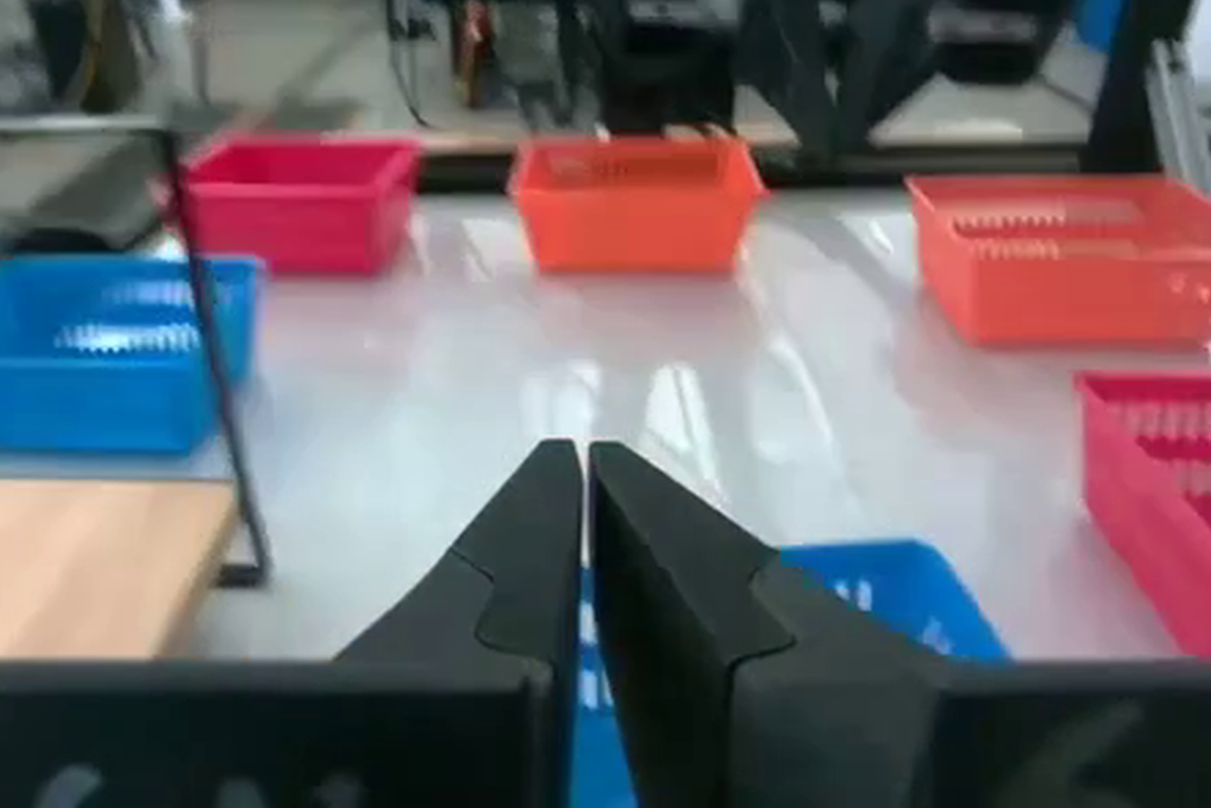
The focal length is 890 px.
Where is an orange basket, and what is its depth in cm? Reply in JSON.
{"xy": [634, 204], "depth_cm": 53.5}
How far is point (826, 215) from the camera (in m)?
0.633
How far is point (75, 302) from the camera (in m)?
0.490
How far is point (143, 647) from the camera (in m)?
0.266
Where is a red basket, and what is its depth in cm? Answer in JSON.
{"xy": [297, 201], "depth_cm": 55.0}
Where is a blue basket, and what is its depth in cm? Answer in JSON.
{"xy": [47, 365], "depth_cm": 38.7}
